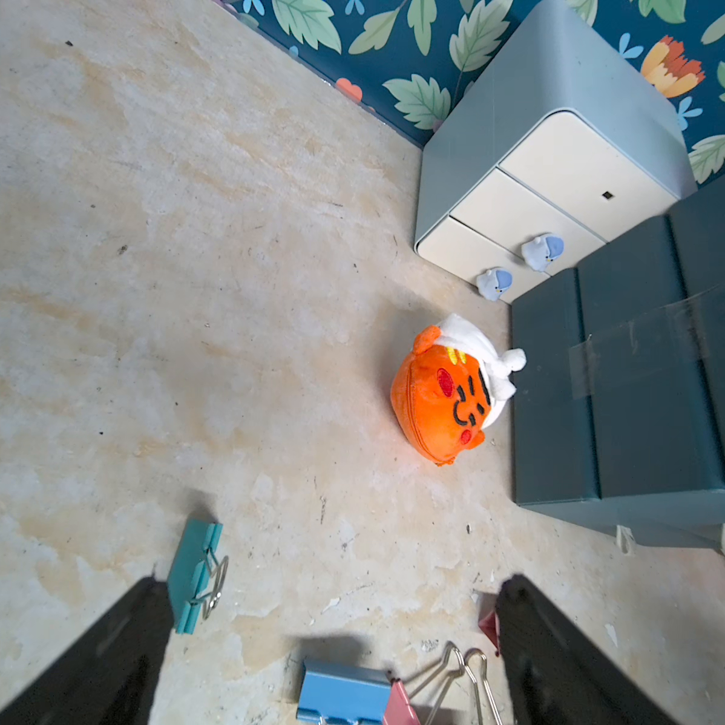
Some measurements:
Input: Turn this picture through a full turn: is the drawer seen at x=563, y=160 then on the left or right of it?
Output: right
Input: For someone behind the camera facing the same way, is the blue binder clip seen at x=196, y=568 on their right-hand side?
Output: no
